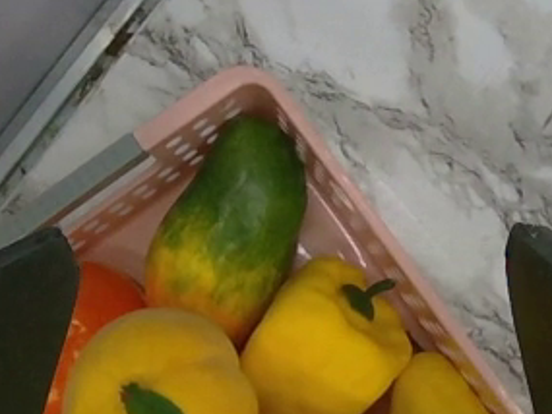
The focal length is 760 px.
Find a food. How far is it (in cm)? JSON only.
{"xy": [227, 238], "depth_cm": 34.8}
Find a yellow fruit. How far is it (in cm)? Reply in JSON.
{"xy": [157, 407], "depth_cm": 27.9}
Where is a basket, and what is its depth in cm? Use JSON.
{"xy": [111, 204], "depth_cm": 36.4}
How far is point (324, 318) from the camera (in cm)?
33.3
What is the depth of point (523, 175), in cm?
41.3
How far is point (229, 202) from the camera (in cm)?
34.9
